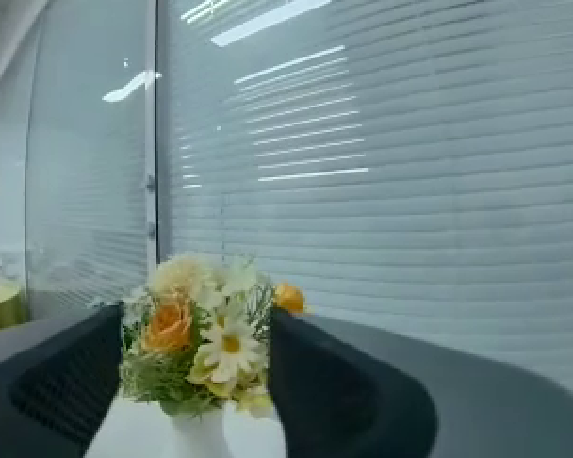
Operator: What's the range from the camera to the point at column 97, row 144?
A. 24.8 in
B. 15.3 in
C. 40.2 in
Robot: A
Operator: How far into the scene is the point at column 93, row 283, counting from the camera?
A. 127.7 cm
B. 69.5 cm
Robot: B
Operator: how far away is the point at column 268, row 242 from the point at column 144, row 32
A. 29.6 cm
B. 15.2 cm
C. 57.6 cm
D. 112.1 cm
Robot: C
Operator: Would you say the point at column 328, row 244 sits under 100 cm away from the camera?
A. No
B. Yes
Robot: B
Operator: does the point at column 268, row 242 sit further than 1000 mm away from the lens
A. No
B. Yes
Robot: A
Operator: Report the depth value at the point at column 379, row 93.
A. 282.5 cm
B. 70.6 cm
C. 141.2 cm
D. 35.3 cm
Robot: D
